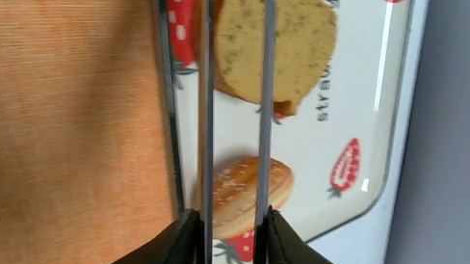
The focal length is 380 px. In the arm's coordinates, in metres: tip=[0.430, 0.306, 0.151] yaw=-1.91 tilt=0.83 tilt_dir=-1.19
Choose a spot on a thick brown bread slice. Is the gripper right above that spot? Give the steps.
Thick brown bread slice: pixel (306, 31)
Where the gripper would land: (118, 146)
Gap right in the picture ≈ 0.144 m
Gap up in the picture ≈ 0.068 m
Picture right, in the arm's axes = (cos(yaw), sin(yaw)) = (cos(-1.91), sin(-1.91)) = (-0.333, -0.943)
Picture up, in the arm's axes = (-sin(yaw), cos(yaw)) = (0.943, -0.333)
Move = gap right · picture right + gap up · picture up = 0.144 · (-0.333, -0.943) + 0.068 · (0.943, -0.333) = (0.016, -0.158) m
Target = tip + move = (0.430, 0.306) + (0.016, -0.158) = (0.446, 0.148) m
Length of the move = √(0.016² + (-0.158)²) = 0.159 m
Lined up (within 0.02 m)? 0.159 ≥ 0.02, so no
